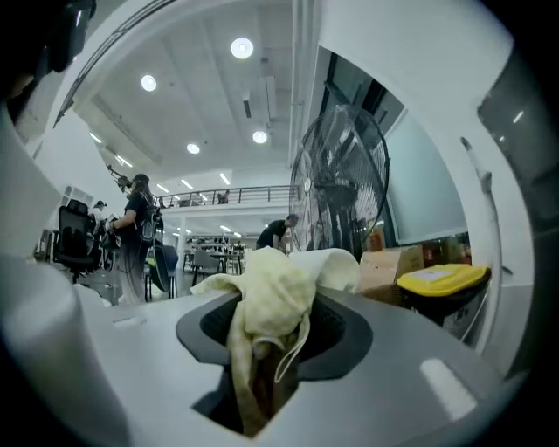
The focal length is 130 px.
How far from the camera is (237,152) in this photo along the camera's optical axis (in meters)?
5.295

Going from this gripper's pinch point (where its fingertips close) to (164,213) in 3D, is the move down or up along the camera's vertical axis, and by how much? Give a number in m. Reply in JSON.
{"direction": "up", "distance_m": 0.374}

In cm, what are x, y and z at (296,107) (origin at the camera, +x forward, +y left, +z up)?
(316.5, -55.1, 329.9)

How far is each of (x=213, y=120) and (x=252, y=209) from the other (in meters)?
3.665

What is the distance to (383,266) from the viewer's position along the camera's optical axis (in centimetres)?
79.3

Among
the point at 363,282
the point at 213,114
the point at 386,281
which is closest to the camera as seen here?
the point at 386,281

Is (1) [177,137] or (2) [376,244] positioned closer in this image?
(2) [376,244]

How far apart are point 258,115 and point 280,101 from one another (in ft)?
2.899

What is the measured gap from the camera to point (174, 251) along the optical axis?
1.661 m

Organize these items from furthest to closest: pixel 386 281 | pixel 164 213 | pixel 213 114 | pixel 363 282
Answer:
1. pixel 164 213
2. pixel 213 114
3. pixel 363 282
4. pixel 386 281

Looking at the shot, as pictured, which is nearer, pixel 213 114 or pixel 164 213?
pixel 213 114

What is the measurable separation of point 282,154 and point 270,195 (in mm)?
1984

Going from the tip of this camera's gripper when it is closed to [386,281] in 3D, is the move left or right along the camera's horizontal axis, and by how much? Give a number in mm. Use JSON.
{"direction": "right", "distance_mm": 740}

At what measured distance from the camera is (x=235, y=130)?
4.310 m

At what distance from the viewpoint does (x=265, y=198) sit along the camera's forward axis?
5.467 metres

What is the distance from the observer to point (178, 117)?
329.3 centimetres

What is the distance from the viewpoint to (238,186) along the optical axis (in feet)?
18.475

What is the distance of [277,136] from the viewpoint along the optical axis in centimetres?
470.6

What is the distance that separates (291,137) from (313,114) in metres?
1.222

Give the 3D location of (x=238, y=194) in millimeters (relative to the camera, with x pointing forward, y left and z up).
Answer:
(5535, 1680, 1128)

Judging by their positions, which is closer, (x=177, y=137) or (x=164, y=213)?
(x=177, y=137)

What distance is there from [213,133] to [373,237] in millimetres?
5845

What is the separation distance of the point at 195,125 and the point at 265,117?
2.642m

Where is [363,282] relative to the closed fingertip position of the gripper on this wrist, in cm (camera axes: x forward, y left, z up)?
(77.2, -68.5, -43.8)

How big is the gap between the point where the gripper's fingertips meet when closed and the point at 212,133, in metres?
5.955

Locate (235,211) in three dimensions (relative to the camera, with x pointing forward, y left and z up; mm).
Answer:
(5119, 1687, 342)

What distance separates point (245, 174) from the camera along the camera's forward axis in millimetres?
5800
